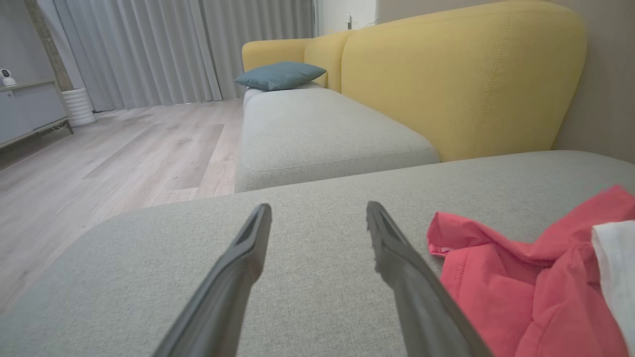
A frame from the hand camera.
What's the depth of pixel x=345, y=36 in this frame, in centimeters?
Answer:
roughly 147.9 cm
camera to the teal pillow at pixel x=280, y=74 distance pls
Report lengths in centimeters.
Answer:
roughly 156.5 cm
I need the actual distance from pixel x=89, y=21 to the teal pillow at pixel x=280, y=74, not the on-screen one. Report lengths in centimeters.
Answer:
roughly 292.6 cm
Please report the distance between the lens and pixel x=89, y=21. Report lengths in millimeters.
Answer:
roughly 2651 mm
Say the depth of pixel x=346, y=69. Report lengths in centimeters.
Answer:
roughly 140.0 cm
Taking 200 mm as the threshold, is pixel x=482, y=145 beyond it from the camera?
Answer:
yes
